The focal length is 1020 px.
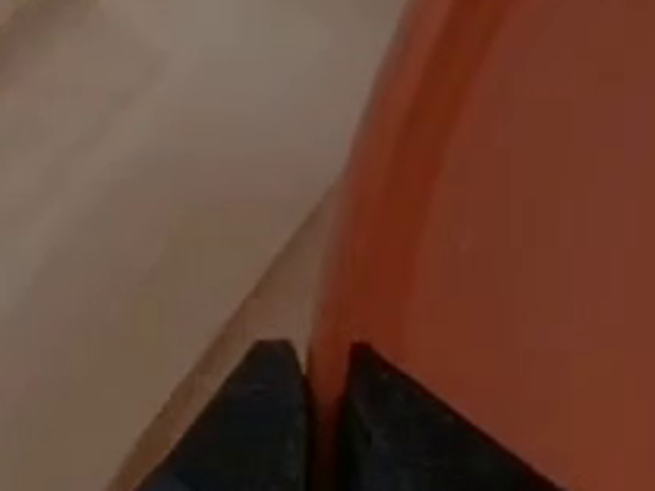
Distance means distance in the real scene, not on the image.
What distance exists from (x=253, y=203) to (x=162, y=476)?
0.17 meters

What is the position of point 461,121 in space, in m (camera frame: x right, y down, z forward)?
(0.015, -0.014, 0.117)

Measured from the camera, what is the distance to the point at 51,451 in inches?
8.33

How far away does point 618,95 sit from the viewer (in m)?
0.12

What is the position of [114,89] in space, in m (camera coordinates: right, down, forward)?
(-0.049, -0.036, 0.229)

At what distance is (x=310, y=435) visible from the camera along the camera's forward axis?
0.299 ft

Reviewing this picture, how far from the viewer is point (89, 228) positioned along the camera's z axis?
222mm

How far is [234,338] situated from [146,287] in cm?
2.4

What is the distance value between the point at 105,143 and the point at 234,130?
32 millimetres

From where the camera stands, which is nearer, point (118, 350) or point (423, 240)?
point (423, 240)

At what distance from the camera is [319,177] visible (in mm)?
249

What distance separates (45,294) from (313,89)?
83 mm

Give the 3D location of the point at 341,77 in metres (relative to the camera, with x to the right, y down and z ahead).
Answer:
(0.003, -0.042, 0.255)

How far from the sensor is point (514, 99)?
0.392ft

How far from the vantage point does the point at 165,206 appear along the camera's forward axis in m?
0.23

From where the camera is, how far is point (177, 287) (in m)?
0.23

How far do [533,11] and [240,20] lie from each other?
0.447 ft

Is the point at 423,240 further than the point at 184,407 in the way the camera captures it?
No

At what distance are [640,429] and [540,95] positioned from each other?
44 mm

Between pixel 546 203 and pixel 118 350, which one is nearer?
pixel 546 203

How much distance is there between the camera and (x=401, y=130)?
10.4 centimetres
